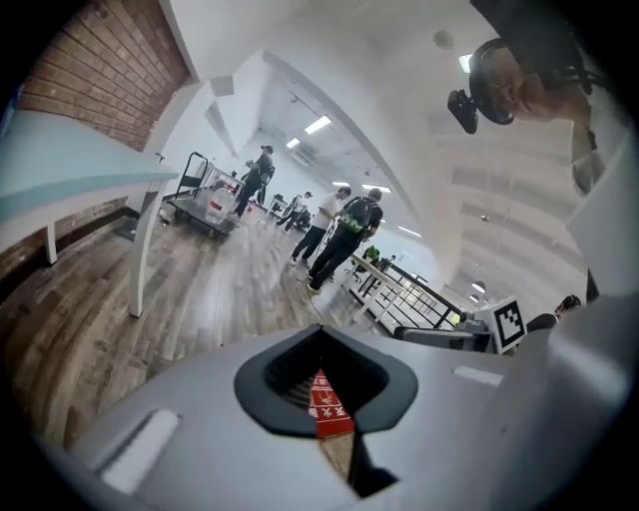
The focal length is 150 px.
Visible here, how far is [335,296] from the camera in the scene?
2561 mm

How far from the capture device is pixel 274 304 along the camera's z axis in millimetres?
1385

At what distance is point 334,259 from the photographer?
2.19m

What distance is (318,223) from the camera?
2804mm

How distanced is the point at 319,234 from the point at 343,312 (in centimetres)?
149.6

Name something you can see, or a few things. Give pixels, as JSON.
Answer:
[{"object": "red case", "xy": [324, 408]}]

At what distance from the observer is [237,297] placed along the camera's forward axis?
1151 mm

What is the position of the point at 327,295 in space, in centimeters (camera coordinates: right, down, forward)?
(14.4, 67.9, 237.5)

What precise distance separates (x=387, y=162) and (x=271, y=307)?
2519mm

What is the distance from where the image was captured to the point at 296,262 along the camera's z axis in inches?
113.60

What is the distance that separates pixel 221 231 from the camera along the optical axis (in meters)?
1.65

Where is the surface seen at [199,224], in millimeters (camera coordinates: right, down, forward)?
(-1677, -419, 1771)

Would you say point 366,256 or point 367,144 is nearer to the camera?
point 367,144

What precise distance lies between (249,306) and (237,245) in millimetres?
1180

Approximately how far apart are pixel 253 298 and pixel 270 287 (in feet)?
1.11

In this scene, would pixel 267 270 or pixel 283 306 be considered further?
pixel 267 270

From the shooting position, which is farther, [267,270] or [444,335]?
[267,270]

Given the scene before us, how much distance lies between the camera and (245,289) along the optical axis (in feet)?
4.30
